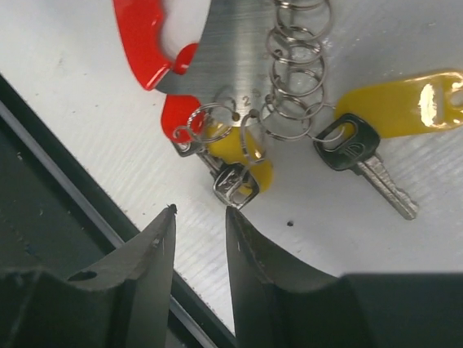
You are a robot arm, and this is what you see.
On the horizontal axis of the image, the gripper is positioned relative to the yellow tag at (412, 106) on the left.
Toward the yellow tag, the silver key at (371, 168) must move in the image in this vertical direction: up.
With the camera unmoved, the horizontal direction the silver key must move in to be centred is left.
